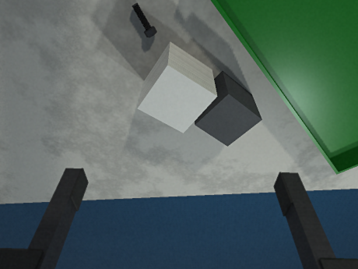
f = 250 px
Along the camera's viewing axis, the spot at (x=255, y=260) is 2131 mm out.
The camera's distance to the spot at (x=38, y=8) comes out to 208 mm.
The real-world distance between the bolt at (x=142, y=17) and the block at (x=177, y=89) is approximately 68 mm.
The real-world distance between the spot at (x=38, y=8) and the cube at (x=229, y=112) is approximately 188 mm.
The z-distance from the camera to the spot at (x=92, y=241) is 1959 mm.
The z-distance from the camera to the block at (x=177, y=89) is 203 mm.
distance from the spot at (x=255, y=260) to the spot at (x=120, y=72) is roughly 2304 mm
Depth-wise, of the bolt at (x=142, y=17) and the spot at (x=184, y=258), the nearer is the bolt at (x=142, y=17).
